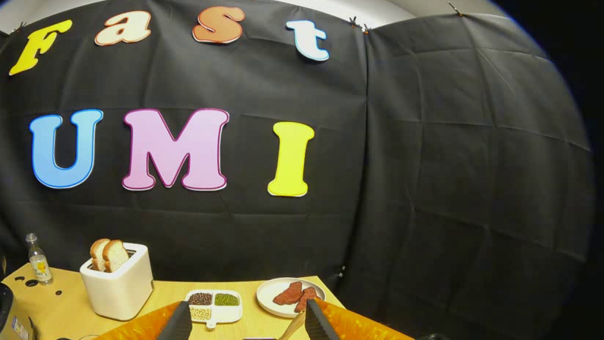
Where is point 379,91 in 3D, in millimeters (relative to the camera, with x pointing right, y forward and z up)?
(410, 1088, 454)

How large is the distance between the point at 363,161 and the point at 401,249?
47.4 cm

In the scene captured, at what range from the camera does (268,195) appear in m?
0.854

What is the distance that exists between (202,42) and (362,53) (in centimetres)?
82.2

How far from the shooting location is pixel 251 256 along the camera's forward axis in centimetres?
81.9

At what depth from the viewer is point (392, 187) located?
97.1 cm

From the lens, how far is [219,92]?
30.10 inches

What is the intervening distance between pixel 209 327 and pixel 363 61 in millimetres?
1402

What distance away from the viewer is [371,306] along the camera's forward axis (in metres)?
0.860

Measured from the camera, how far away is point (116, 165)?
0.594 m

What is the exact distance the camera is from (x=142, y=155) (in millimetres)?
634

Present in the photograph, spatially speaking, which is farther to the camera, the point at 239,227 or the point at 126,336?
the point at 239,227

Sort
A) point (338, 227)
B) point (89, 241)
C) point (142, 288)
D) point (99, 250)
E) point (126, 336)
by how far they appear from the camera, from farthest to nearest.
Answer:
point (338, 227) → point (89, 241) → point (142, 288) → point (99, 250) → point (126, 336)

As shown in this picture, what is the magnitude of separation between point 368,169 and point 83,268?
1.131 meters

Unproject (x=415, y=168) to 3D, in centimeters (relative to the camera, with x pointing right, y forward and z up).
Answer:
(47.9, 90.3, 2.2)

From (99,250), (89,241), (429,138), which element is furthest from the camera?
(429,138)

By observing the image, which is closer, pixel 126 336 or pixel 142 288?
pixel 126 336

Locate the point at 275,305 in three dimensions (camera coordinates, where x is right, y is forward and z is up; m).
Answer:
(-0.053, 0.530, -0.407)

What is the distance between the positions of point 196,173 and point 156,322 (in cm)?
70.6

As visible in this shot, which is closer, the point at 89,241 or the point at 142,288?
the point at 142,288

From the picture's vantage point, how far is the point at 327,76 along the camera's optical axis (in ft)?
3.260

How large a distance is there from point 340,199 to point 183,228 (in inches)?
25.82

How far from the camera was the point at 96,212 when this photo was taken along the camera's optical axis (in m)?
0.549
